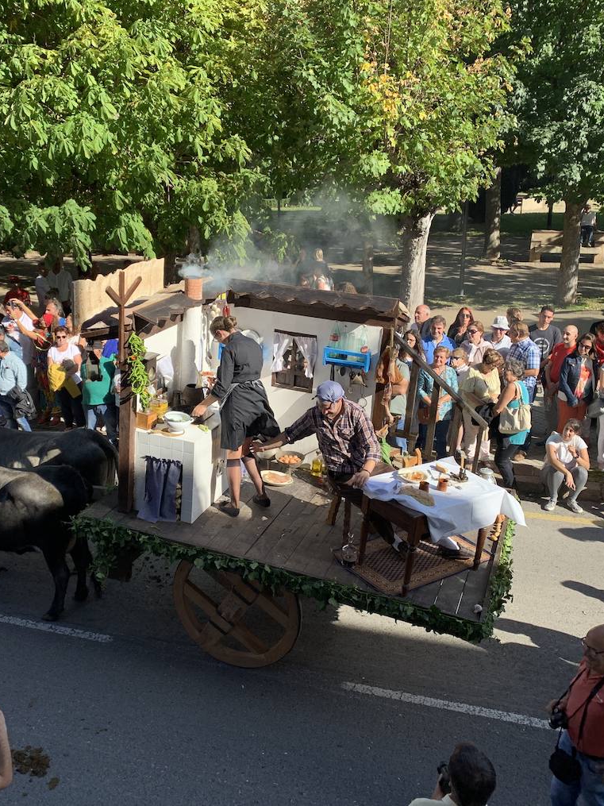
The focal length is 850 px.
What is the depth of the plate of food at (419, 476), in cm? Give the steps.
Edge pixels: (396, 475), (443, 470)
Physical size ≈ 35.9 cm
Size in pixels = √((443 - 396)² + (475 - 470)²) = 47 px
Distance from the camera = focal length × physical size / size in pixels = 850 × 35.9 / 47 = 649.3 cm
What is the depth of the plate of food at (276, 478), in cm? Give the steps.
Edge pixels: (261, 476), (293, 481)
Physical size ≈ 29.1 cm
Size in pixels = √((293 - 261)² + (481 - 476)²) = 32 px
Distance from the camera = focal length × physical size / size in pixels = 850 × 29.1 / 32 = 773.0 cm
